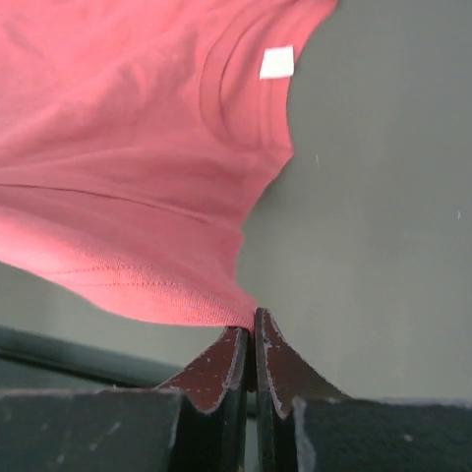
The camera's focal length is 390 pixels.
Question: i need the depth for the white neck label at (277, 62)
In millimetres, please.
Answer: about 364 mm

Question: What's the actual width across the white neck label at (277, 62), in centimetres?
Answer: about 3.0 cm

